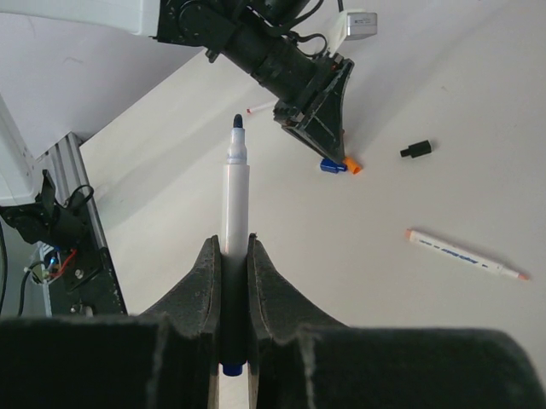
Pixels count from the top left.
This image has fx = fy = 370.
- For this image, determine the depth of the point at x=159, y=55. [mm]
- 792 millimeters.
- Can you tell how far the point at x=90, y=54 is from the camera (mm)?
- 717 millimeters.
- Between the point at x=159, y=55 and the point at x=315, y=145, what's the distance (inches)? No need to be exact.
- 20 inches.
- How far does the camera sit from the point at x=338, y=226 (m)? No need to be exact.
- 0.45 meters.
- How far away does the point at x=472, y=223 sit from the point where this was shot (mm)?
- 401 millimeters.
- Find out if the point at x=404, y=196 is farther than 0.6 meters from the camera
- No.
